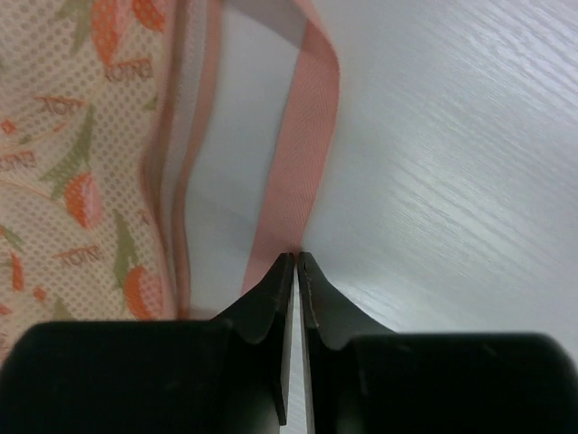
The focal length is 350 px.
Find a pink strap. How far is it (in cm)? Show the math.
Pixel: (308, 126)
Edges: (276, 146), (326, 155)
Span in pixels = √((326 - 276)² + (155 - 146)²) = 51 px
Real span ≈ 1.9 cm
Depth = focal length · real span / span in pixels = 350 · 1.9 / 51 = 13.0 cm
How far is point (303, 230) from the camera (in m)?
0.141
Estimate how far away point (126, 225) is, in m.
0.144
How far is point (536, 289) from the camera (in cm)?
13.5
